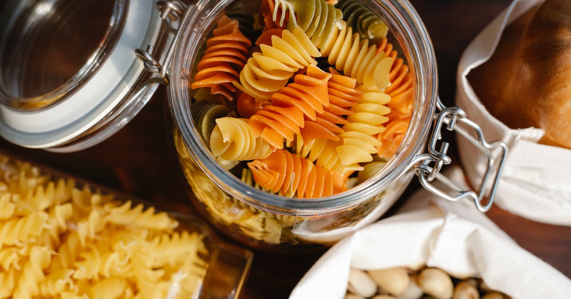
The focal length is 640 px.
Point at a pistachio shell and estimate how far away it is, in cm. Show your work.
Location: (391, 279)
Edge pixels: (369, 274), (408, 284)
Size in the image = √((408 - 369)² + (284 - 274)²) = 40 px
Actual size ≈ 1.9 cm
Distance = focal length × actual size / size in the image = 640 × 1.9 / 40 = 30.4 cm
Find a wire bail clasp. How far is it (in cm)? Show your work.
Location: (442, 159)
Edge pixels: (438, 99), (487, 211)
Size in the image = √((487 - 438)² + (211 - 99)²) = 122 px
Actual size ≈ 5.0 cm
Distance = focal length × actual size / size in the image = 640 × 5.0 / 122 = 26.2 cm
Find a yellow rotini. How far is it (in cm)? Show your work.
Location: (276, 63)
Edge pixels: (241, 90), (308, 38)
Size in the image = √((308 - 241)² + (90 - 38)²) = 85 px
Actual size ≈ 3.1 cm
Distance = focal length × actual size / size in the image = 640 × 3.1 / 85 = 23.3 cm
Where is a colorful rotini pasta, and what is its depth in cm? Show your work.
Location: (293, 176)
Edge pixels: (248, 164), (341, 187)
Size in the image = √((341 - 248)² + (187 - 164)²) = 96 px
Actual size ≈ 3.6 cm
Distance = focal length × actual size / size in the image = 640 × 3.6 / 96 = 24.0 cm
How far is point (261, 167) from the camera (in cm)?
23.2
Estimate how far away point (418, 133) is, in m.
0.236
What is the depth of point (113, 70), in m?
0.248
